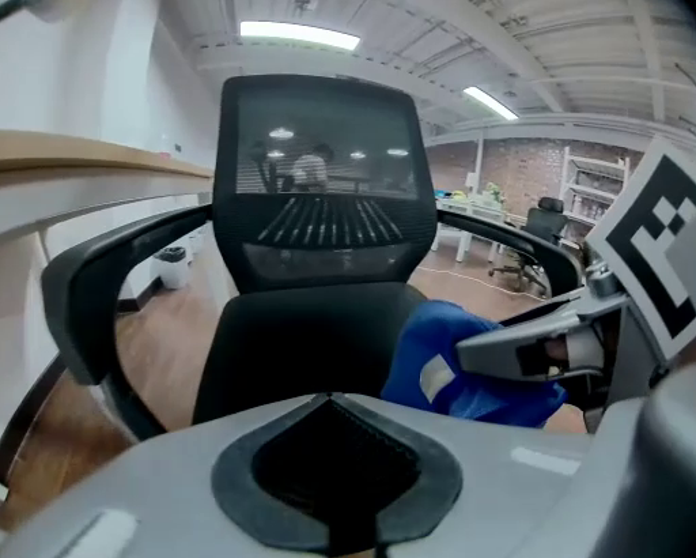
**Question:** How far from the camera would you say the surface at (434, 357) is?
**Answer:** Roughly 164 millimeters.

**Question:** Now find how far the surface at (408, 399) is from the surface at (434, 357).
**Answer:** I get 48 millimeters.

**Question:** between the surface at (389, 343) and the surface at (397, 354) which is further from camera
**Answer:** My answer is the surface at (389, 343).

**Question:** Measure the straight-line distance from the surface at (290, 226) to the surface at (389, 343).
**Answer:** 301 millimeters

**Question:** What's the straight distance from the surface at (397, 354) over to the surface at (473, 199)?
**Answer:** Approximately 3028 millimeters.

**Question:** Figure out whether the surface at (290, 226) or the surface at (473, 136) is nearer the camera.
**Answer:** The surface at (290, 226) sits closer.

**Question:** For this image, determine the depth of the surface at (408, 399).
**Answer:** Maybe 169 millimeters.

